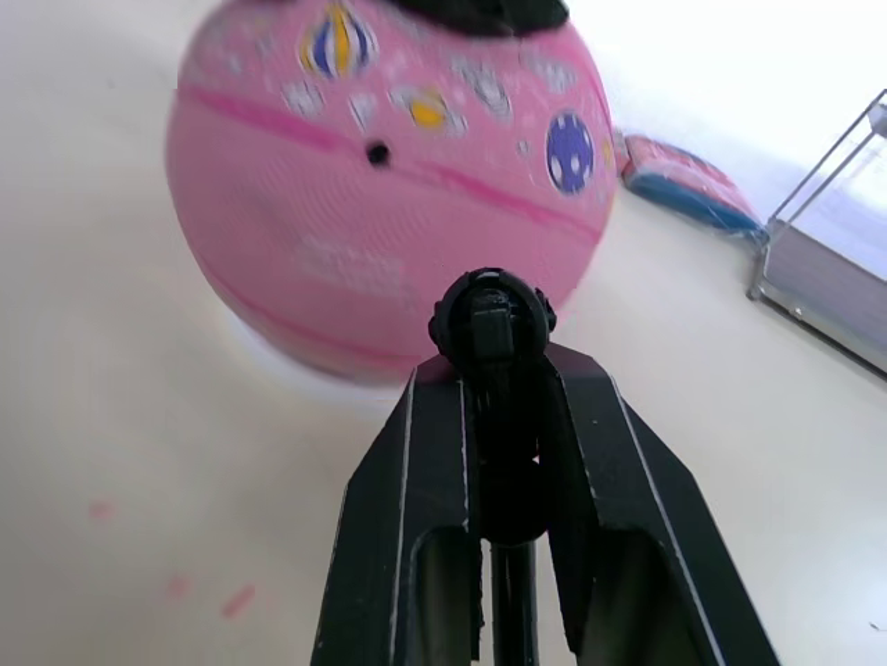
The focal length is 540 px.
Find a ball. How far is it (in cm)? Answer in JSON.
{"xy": [365, 153], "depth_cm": 15.4}
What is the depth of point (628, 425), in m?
0.07
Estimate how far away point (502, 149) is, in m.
0.17
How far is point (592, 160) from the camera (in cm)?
19.4
